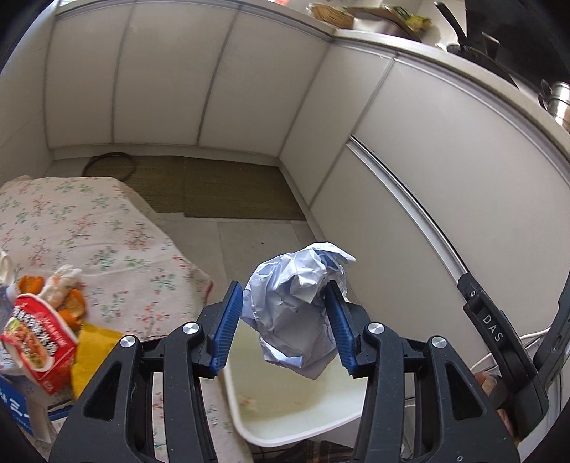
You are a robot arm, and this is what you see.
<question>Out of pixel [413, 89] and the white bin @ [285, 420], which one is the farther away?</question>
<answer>pixel [413, 89]</answer>
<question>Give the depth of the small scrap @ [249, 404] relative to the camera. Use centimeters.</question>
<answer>29.9cm</answer>
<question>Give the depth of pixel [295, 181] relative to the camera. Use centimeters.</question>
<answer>91.2cm</answer>
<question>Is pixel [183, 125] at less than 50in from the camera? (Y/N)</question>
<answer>Y</answer>
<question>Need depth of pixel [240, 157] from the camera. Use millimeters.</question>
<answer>999mm</answer>
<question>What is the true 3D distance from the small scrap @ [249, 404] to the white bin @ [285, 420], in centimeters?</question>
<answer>8.3cm</answer>
